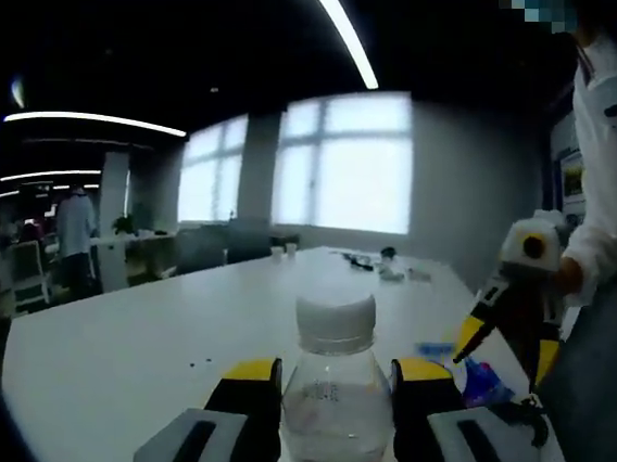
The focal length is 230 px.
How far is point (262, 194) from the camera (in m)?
3.02
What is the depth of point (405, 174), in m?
2.29
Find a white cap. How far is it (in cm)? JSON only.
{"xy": [335, 325], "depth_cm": 8.3}
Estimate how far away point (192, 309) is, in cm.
54.8
